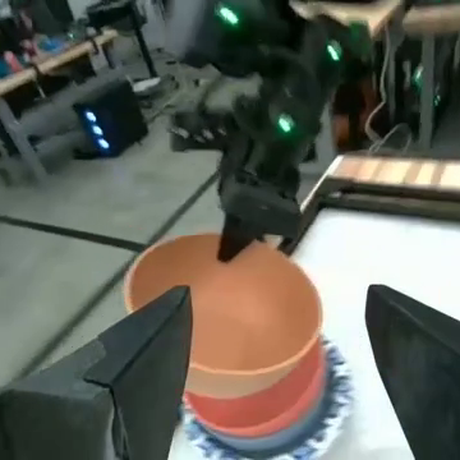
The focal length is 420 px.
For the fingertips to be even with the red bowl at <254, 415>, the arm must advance 0.20 meters.
